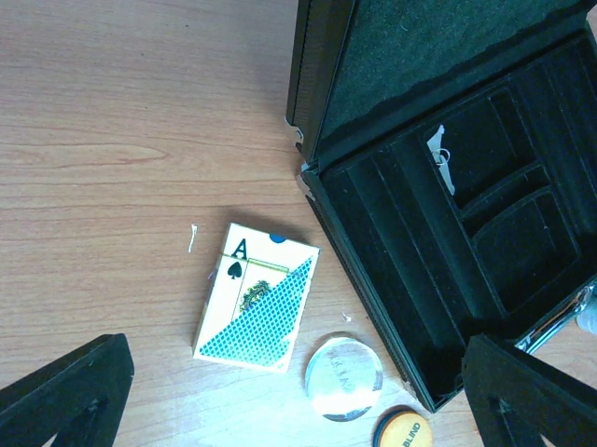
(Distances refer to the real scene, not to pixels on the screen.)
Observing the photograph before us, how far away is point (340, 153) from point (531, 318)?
207 mm

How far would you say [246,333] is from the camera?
240mm

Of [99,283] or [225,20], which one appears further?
[225,20]

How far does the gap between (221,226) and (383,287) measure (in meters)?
0.130

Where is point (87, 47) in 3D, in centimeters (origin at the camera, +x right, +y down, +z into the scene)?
(-13.3, -11.4, 23.2)

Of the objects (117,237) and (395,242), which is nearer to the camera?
(117,237)

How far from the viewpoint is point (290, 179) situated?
0.885ft

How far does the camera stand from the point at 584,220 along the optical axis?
32.5 cm

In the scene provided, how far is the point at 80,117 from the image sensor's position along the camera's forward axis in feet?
0.756

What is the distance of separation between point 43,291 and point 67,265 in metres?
0.020

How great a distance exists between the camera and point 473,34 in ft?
0.797

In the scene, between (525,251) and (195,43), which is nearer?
(195,43)

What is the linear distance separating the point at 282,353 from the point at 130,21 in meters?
0.244

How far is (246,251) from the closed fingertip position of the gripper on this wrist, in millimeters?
148

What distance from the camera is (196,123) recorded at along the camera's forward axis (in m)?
0.251

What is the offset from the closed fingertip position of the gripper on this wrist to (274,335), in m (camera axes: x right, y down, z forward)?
(-0.014, 0.040, 0.150)

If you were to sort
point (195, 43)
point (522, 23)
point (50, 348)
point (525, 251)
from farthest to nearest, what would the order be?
point (525, 251), point (522, 23), point (195, 43), point (50, 348)

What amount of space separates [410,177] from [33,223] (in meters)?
0.259

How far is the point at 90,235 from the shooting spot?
232 millimetres

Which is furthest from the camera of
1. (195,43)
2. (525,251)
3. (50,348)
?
(525,251)

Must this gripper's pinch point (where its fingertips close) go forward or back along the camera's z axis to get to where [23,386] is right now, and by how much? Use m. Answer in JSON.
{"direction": "back", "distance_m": 0.031}

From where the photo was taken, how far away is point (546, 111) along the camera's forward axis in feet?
1.022

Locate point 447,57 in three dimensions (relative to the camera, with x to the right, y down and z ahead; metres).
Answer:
(0.105, -0.116, 0.248)

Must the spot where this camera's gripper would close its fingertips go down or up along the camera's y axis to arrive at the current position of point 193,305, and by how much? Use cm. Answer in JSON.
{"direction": "down", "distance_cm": 2.1}

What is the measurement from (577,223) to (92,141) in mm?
399

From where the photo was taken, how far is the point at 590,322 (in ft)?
1.128

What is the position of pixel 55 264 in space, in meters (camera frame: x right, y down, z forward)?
(-0.150, 0.024, 0.226)
